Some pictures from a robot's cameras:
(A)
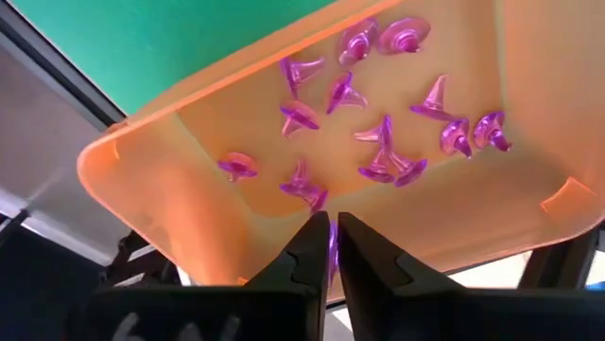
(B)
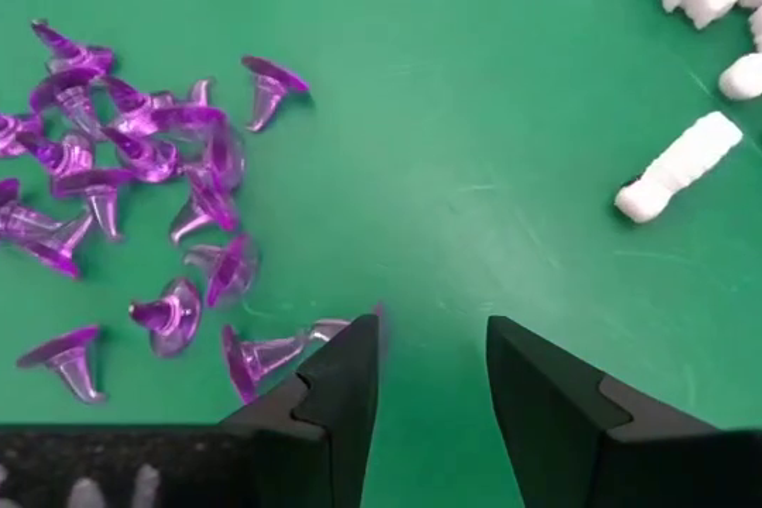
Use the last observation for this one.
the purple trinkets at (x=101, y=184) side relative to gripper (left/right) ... Left.
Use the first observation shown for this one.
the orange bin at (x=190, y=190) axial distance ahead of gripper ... 7 cm.
